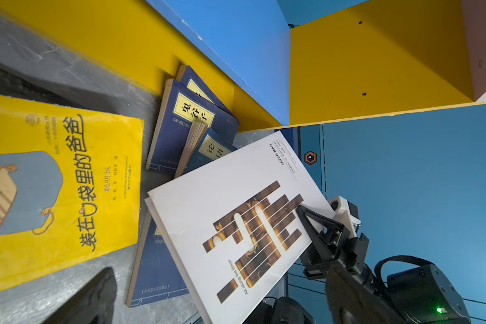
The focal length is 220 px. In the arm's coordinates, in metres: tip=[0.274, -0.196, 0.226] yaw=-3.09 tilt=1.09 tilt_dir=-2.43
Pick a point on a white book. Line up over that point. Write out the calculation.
White book: at (235, 237)
Where the gripper would land: (45, 230)
Offset right in the picture ≈ 0.165 m
Offset up in the picture ≈ -0.026 m
Picture right, in the arm's axes = (cos(yaw), sin(yaw)) = (cos(-3.09), sin(-3.09)) = (-0.999, -0.052)
Picture up, in the arm's axes = (-sin(yaw), cos(yaw)) = (0.052, -0.999)
Move = offset right × picture right + offset up × picture up = 0.165 × (-0.999, -0.052) + (-0.026) × (0.052, -0.999) = (-0.166, 0.017) m
Goal = tip + move = (0.274, -0.196) + (-0.166, 0.017) = (0.108, -0.179) m
Length of the move = √((-0.166)² + 0.017²) = 0.167 m
Already lined up (within 0.02 m)? 0.167 ≥ 0.02, so no
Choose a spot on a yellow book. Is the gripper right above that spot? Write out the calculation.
Yellow book: at (31, 169)
Where the gripper would land: (45, 230)
Offset right in the picture ≈ -0.014 m
Offset up in the picture ≈ 0.050 m
Picture right, in the arm's axes = (cos(yaw), sin(yaw)) = (cos(-3.09), sin(-3.09)) = (-0.999, -0.052)
Picture up, in the arm's axes = (-sin(yaw), cos(yaw)) = (0.052, -0.999)
Move = offset right × picture right + offset up × picture up = -0.014 × (-0.999, -0.052) + 0.050 × (0.052, -0.999) = (0.017, -0.049) m
Goal = tip + move = (0.274, -0.196) + (0.017, -0.049) = (0.291, -0.245) m
Length of the move = √(0.017² + (-0.049)²) = 0.052 m
Lined up (within 0.02 m)? 0.052 ≥ 0.02, so no
